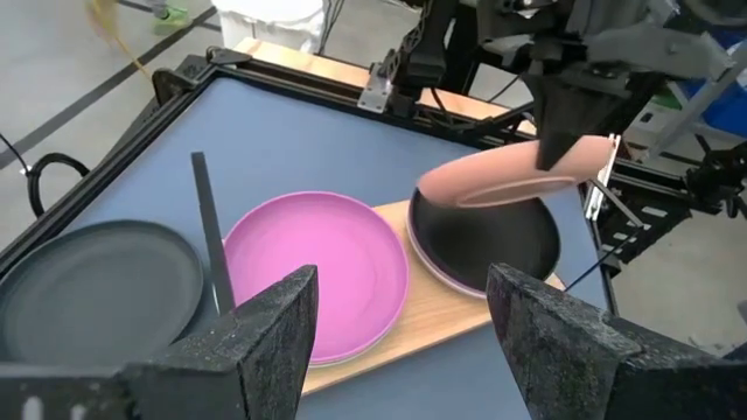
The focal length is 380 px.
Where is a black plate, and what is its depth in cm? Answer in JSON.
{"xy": [484, 239], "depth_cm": 49.6}
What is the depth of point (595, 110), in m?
0.269
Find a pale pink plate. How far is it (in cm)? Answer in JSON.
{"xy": [502, 177], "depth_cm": 31.8}
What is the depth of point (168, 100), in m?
0.688
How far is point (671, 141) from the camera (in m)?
2.474
